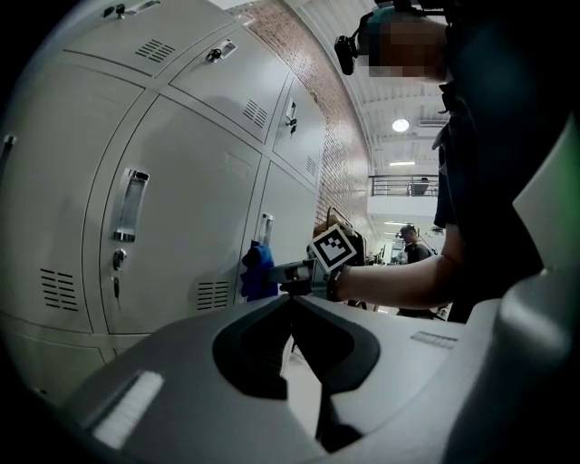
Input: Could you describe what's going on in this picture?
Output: A wide-angle camera looks over a gripper towards a bank of metal lockers with handles, keys and vent slots. On the right, a person in dark clothing wearing head-mounted gear reaches out near a black-and-white square marker and something blue. Behind them are a brick wall, a bright ceiling with lights, and another person in the background.
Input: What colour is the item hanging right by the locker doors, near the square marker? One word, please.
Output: Blue
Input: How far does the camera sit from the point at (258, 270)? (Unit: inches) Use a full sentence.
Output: The distance from the camera to the point at (258, 270) is 10.2 in.
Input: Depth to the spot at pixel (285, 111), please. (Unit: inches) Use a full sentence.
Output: In camera coordinates, the spot at pixel (285, 111) has a depth of 14.6 in.
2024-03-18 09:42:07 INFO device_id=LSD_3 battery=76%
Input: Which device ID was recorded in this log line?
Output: The recorded device ID is LSD_3.
